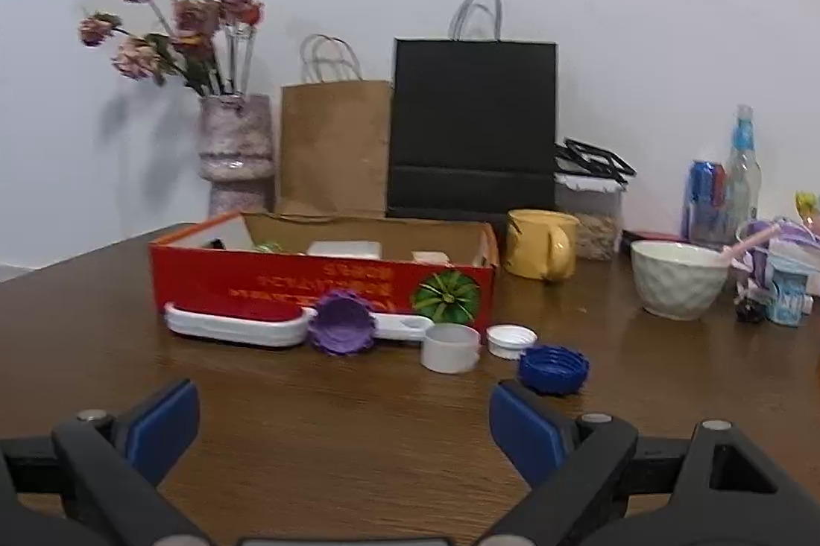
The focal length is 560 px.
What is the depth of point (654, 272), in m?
0.527
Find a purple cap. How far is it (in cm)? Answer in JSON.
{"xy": [342, 323], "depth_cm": 45.2}
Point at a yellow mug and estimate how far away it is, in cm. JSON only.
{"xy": [543, 245], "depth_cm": 67.1}
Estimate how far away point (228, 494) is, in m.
0.272
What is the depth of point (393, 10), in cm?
90.1
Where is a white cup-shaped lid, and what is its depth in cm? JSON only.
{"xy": [450, 347], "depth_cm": 41.6}
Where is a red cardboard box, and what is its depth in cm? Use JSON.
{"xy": [271, 282], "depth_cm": 50.4}
